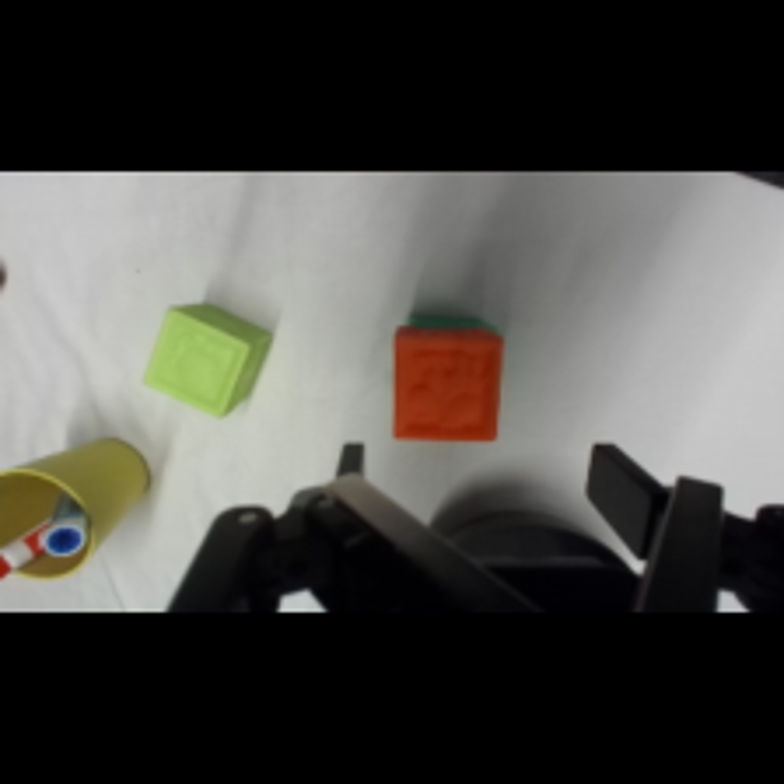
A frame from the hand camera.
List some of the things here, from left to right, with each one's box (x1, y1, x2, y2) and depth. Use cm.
yellow cup: [0, 441, 150, 581]; 29.1 cm
blue marker: [42, 494, 88, 556]; 24.5 cm
lime green block: [144, 304, 273, 416]; 26.9 cm
red block: [396, 329, 504, 441]; 21.9 cm

